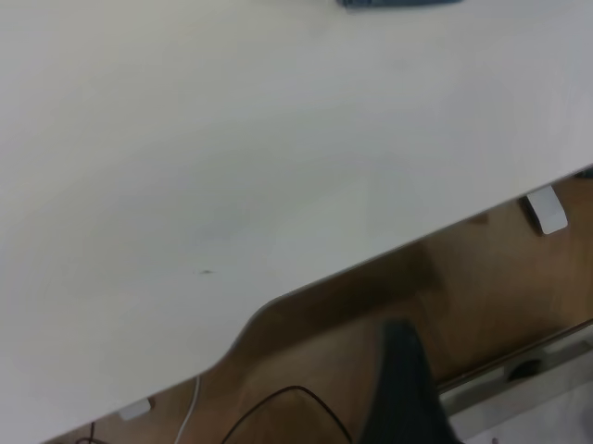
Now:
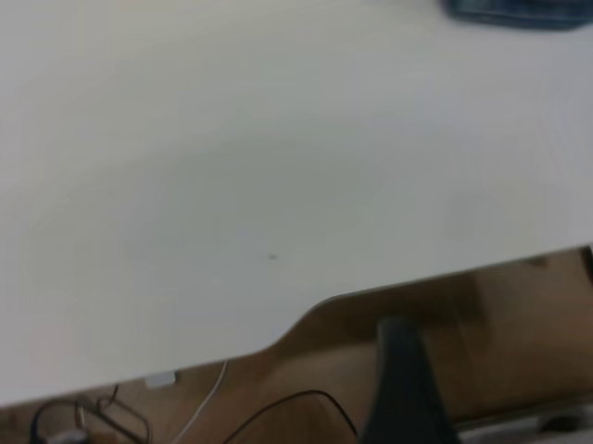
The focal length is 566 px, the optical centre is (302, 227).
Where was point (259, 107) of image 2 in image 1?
[162, 138]
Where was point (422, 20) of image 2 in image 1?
[305, 29]
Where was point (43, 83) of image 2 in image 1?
out of view
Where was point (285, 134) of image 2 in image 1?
[193, 160]
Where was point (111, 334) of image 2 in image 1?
[48, 395]
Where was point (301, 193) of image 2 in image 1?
[219, 216]
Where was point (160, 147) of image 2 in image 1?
[66, 195]
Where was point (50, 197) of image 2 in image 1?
out of view
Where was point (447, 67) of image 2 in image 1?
[337, 70]
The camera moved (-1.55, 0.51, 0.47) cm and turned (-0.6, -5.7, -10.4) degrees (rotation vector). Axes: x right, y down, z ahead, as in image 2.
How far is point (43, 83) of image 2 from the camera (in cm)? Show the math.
Same point in image 1: out of view, so can't triangulate
Estimated depth: about 43.9 cm
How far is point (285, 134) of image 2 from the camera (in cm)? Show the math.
Same point in image 1: (193, 160)
Lens distortion: small
Corrected for the turn = (193, 160) rotated by (0.6, 5.7, 10.4) degrees = (264, 142)
Disparity in x = 264 - 285 = -21 px
Pixels from centre = 264 - 302 = -38 px
Depth = (focal length * move right - pixels from centre * move ahead) / disparity = (566 * (-1.55) - (-38) * 0.47) / (-21) = (-877.3 - (-17.86)) / (-21) = -859.44 / (-21) = 40.9 cm
